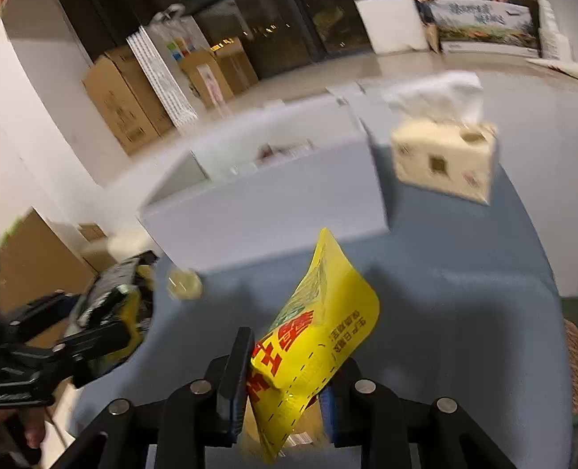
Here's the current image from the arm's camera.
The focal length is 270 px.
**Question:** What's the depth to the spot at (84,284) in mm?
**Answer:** The depth is 762 mm.

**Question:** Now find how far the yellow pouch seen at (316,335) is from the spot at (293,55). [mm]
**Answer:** 1051 mm

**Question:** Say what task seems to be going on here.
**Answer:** Picking up and moving a packet

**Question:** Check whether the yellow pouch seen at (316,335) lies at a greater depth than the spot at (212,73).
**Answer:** No.

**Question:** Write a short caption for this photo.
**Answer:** Robot gripper holding a yellow packet

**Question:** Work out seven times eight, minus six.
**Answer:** 50

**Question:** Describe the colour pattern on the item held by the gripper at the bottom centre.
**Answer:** Yellow with red markings

